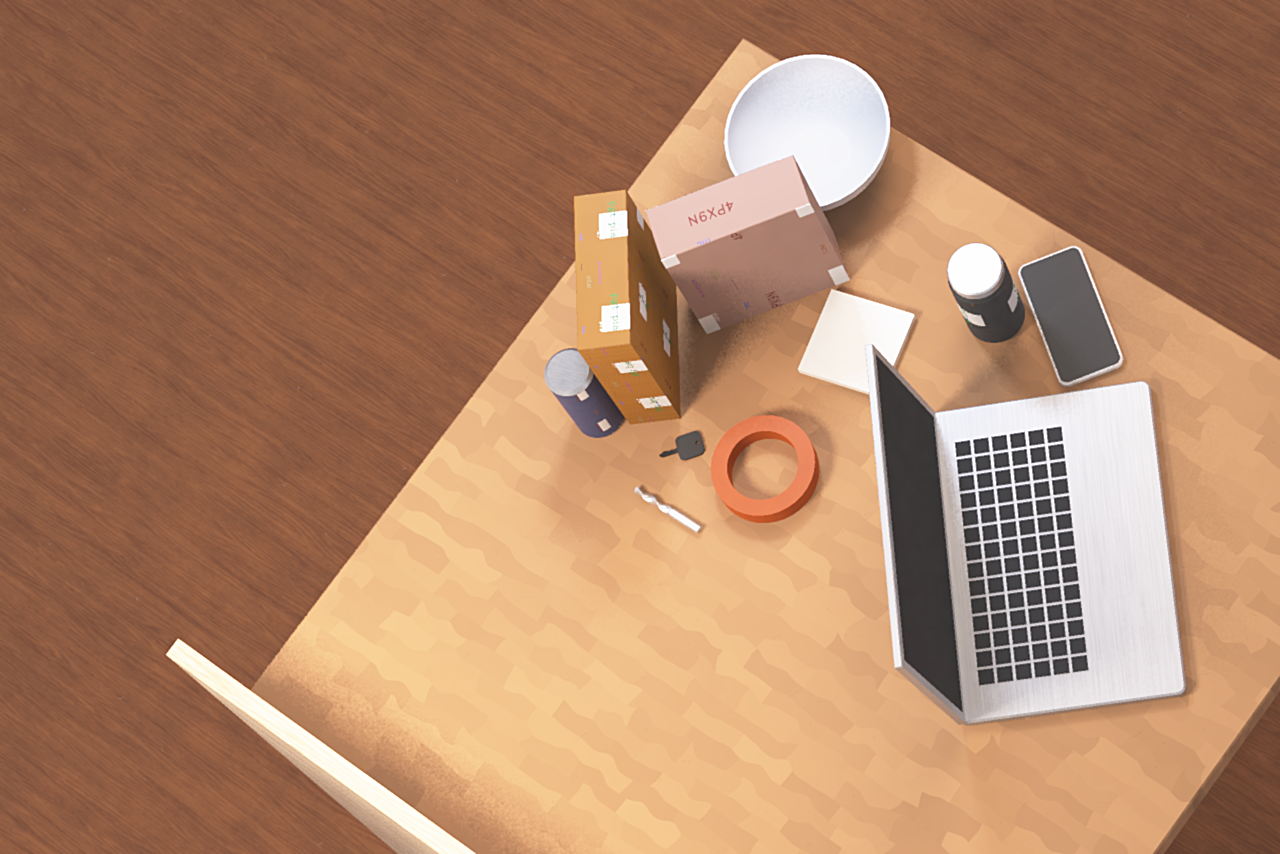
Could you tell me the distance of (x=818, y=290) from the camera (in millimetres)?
4397

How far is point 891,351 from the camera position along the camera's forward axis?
4.35 metres

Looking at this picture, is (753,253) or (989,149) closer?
(753,253)

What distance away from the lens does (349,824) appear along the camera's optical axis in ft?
16.93

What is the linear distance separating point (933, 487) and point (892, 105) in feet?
3.87

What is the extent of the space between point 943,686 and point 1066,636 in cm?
14.9

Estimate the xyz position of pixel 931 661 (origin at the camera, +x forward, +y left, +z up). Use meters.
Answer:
(4.105, -0.286, -0.230)

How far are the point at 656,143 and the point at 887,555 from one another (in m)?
1.44

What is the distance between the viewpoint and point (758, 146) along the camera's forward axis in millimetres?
4459

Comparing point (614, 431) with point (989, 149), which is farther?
point (989, 149)

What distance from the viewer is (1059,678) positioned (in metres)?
4.17

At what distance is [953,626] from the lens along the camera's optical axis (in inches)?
165.72

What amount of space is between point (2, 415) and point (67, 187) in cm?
32.8

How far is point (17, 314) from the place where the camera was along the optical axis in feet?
18.15

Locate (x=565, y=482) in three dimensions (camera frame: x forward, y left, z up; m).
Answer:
(4.396, 0.078, -0.058)

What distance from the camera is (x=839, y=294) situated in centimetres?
438.4
